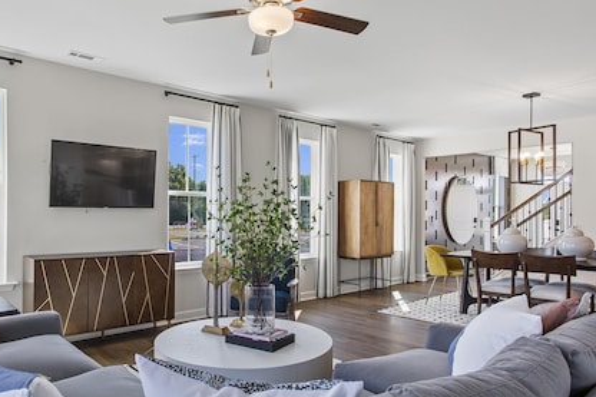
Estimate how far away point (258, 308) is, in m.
2.684
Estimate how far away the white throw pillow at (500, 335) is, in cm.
176.0
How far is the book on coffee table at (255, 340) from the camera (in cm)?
258.4
